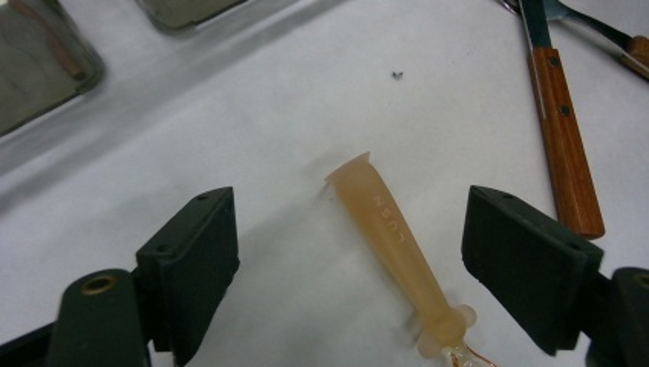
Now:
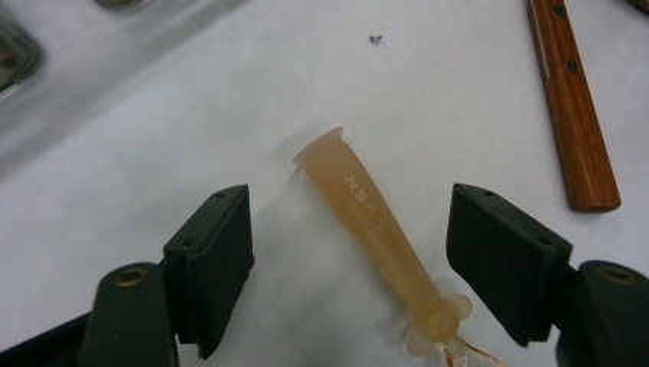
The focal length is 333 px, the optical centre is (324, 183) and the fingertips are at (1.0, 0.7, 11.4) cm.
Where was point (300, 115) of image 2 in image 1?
[330, 138]
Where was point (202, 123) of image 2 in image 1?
[243, 139]
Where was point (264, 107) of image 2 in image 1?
[298, 129]
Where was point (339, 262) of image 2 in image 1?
[358, 271]
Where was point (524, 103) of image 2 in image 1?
[523, 139]
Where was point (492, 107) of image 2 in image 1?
[495, 141]
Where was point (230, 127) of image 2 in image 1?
[267, 145]
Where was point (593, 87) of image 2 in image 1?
[582, 130]
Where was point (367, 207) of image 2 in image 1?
[390, 223]
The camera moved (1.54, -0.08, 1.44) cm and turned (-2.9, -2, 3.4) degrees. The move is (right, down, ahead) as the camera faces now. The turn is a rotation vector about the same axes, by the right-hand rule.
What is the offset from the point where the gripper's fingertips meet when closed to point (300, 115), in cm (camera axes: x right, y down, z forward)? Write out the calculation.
Same point in image 1: (330, 138)
Lens distortion: small
Corrected for the turn = (330, 138) rotated by (2.9, 2, -3.4) degrees = (339, 120)
Parallax in x = 339 - 300 = 39 px
Pixels from centre = 339 - 324 = 15 px
Depth = (focal length * move right - pixels from centre * move ahead) / parallax = (333 * 1.54 - 15 * 1.44) / 39 = (512.82 - 21.6) / 39 = 491.22 / 39 = 12.6 cm
Right of the camera = (x - centre x) * depth / focal length = (300 - 324) * 12.6 / 333 = -0.9 cm
Down from the camera = (y - centre y) * depth / focal length = (115 - 183) * 12.6 / 333 = -2.6 cm
Offset = (right, down, depth) - fingertips = (-0.9, -2.6, 12.6) - (1.0, 0.7, 11.4) = (-1.9, -3.3, 1.2) cm
Would the fingertips close on that exact spot? no
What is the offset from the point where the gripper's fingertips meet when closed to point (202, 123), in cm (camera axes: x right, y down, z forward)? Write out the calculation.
Same point in image 1: (243, 139)
Lens distortion: small
Corrected for the turn = (243, 139) rotated by (2.9, 2, -3.4) degrees = (252, 127)
Parallax in x = 252 - 202 = 50 px
Pixels from centre = 252 - 324 = -72 px
Depth = (focal length * move right - pixels from centre * move ahead) / parallax = (333 * 1.54 - (-72) * 1.44) / 50 = (512.82 - (-103.68)) / 50 = 616.5 / 50 = 12.3 cm
Right of the camera = (x - centre x) * depth / focal length = (202 - 324) * 12.3 / 333 = -4.5 cm
Down from the camera = (y - centre y) * depth / focal length = (123 - 183) * 12.3 / 333 = -2.2 cm
Offset = (right, down, depth) - fingertips = (-4.5, -2.2, 12.3) - (1.0, 0.7, 11.4) = (-5.5, -2.9, 0.9) cm
Would the fingertips close on that exact spot? no
